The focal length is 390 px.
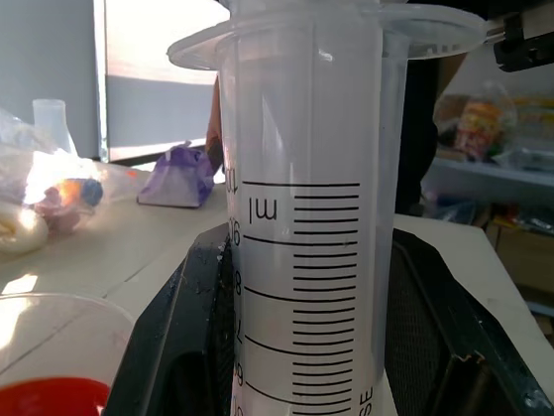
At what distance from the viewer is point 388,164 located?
0.074 meters

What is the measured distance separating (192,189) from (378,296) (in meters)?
0.539

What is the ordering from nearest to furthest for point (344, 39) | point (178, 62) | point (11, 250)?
point (344, 39), point (178, 62), point (11, 250)

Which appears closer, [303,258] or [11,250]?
[303,258]

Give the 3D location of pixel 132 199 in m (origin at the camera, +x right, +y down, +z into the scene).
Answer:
(-0.226, -0.013, 0.607)

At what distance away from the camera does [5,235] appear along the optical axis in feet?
1.281

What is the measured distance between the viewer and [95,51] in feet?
3.385

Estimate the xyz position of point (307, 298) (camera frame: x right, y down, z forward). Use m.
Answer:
(0.006, 0.017, 0.075)

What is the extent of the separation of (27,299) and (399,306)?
0.150 metres

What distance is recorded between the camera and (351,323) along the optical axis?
3.02 inches

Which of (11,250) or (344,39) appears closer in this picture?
(344,39)

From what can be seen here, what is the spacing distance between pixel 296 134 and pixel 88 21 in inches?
44.40

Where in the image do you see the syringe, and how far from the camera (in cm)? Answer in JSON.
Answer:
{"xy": [310, 212], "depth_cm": 7.1}

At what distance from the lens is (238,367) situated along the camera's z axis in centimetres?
8.8

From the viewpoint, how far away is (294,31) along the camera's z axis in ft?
0.215

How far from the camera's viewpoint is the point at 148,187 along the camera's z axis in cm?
58.9

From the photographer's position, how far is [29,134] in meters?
0.579

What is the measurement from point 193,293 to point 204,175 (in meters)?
0.617
